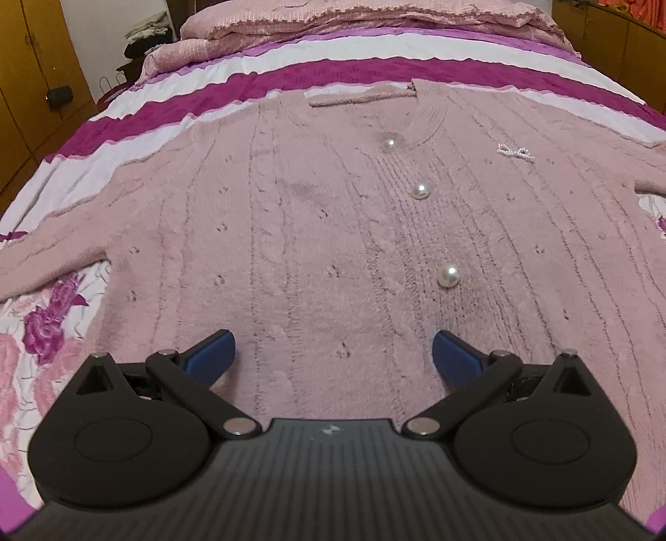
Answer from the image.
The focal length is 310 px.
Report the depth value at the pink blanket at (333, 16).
Maybe 75.5 centimetres.
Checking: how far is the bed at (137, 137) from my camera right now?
40.0 centimetres, roughly.
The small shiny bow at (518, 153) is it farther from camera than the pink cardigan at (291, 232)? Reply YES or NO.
YES
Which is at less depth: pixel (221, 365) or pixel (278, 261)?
That would be pixel (221, 365).
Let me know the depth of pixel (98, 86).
The depth is 164.3 centimetres.
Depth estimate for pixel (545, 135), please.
Looks like 26.2 centimetres.
